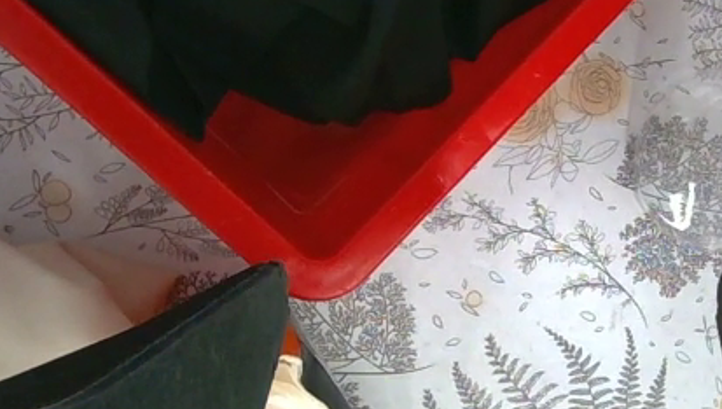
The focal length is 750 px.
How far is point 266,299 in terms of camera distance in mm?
143

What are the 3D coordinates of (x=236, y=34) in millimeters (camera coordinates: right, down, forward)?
(-42, -60, 276)

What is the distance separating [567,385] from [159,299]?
18.6 cm

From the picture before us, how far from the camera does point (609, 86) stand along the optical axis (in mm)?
343

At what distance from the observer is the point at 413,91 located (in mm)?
294

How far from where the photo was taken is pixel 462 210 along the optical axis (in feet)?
1.11

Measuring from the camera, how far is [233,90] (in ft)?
0.99

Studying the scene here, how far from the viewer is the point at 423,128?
29.7cm

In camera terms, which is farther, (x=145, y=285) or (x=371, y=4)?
(x=145, y=285)

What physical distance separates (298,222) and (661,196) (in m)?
0.18

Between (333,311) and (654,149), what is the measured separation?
0.17 m

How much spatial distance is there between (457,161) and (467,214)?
0.09 meters

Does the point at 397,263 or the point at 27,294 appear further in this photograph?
the point at 397,263

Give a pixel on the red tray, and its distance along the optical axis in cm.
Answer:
(347, 226), 27.2 cm

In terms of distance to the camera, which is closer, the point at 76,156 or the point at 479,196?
the point at 76,156

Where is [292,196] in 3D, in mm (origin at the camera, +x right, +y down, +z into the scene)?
(-26, -3, 321)

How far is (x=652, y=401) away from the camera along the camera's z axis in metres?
0.36

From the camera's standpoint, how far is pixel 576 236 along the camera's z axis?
13.65 inches
